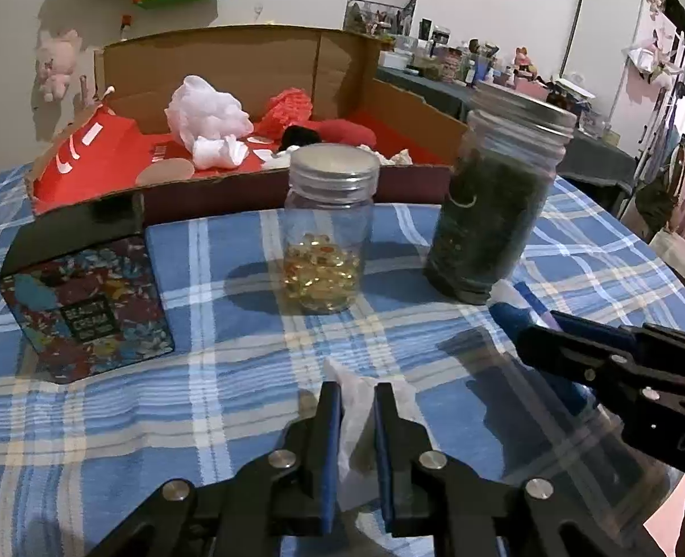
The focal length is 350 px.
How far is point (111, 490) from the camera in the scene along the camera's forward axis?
0.307 feet

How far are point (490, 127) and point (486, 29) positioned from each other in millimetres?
1685

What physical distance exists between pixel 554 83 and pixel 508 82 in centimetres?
40.0

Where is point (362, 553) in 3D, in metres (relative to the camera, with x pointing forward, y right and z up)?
(0.094, 0.006, -0.095)

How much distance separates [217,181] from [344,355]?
0.136 m

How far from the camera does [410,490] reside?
2.67 inches

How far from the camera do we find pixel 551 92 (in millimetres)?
1240

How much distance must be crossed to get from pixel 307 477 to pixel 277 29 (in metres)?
0.478

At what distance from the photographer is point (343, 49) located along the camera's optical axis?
1.337ft

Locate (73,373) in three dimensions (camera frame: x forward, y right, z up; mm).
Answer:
(124, -128, -41)

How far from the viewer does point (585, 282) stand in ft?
0.808

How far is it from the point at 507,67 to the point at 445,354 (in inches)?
65.74

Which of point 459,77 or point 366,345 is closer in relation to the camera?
point 366,345

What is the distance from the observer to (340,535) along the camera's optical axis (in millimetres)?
98

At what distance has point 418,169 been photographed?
0.261 meters

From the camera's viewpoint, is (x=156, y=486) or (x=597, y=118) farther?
(x=597, y=118)

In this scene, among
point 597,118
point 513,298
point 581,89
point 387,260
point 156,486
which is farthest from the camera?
point 581,89

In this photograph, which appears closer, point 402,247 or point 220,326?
point 220,326

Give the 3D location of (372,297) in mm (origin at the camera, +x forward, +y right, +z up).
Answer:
(198, 17, -11)

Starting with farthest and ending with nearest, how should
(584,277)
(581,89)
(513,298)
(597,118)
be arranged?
(581,89) → (597,118) → (584,277) → (513,298)

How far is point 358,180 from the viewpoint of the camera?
0.469 feet

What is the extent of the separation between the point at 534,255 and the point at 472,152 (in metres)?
0.143

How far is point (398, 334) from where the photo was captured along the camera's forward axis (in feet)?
0.586
